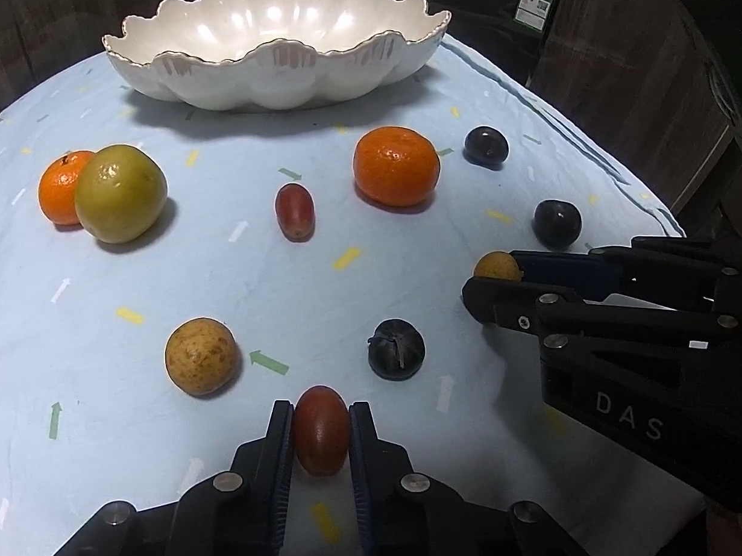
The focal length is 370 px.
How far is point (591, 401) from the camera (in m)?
0.066
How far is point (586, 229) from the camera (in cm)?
18.0
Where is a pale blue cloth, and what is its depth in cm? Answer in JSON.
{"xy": [84, 392], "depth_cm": 13.0}
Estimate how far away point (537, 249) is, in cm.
17.1
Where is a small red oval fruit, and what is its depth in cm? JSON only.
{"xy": [320, 429], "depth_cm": 10.8}
